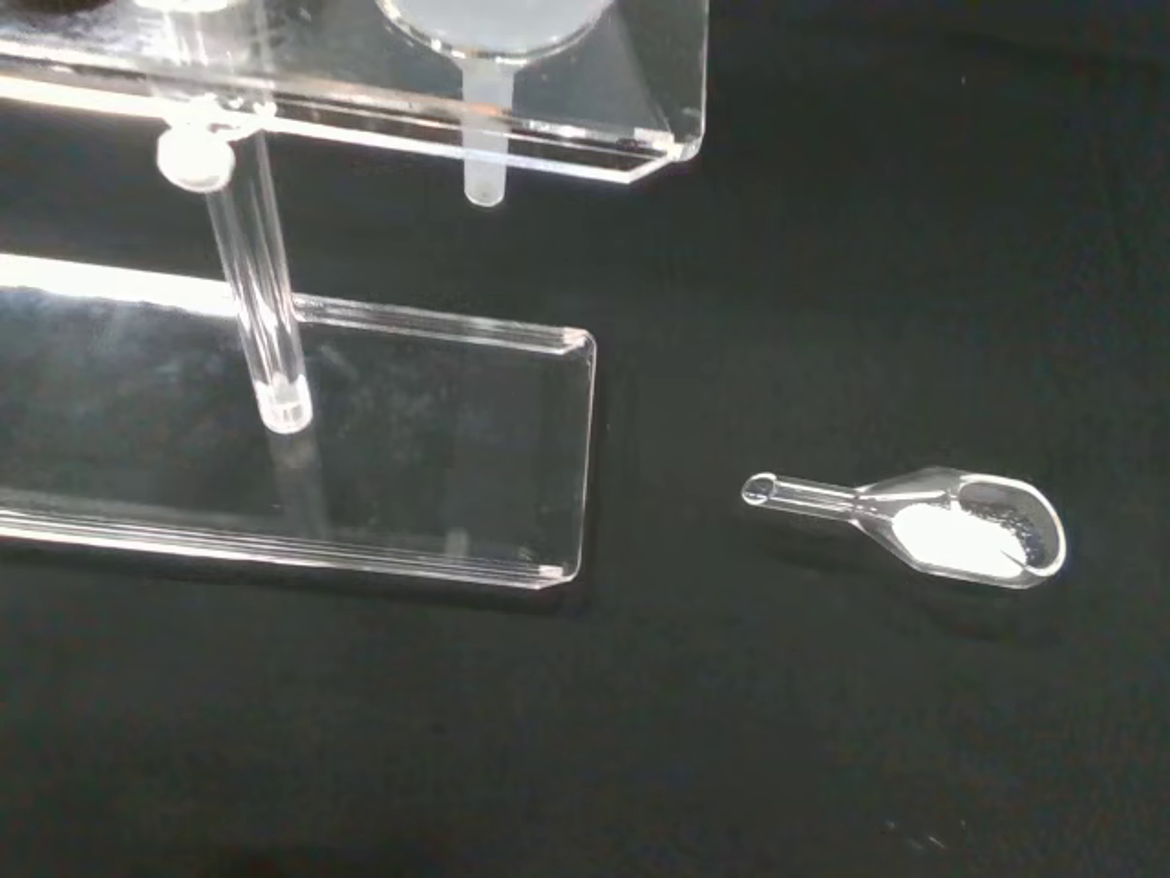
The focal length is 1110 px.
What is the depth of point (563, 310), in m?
0.406
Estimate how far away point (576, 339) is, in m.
0.399
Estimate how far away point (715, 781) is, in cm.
33.1
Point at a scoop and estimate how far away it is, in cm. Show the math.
Position in the image: (953, 522)
Edge pixels: (745, 485), (1065, 544)
Span in pixels = sqrt((1065 - 745)**2 + (544 - 485)**2) = 325 px
True span ~ 10.5 cm
Distance = focal length * true span / span in pixels = 1110 * 10.5 / 325 = 35.9 cm
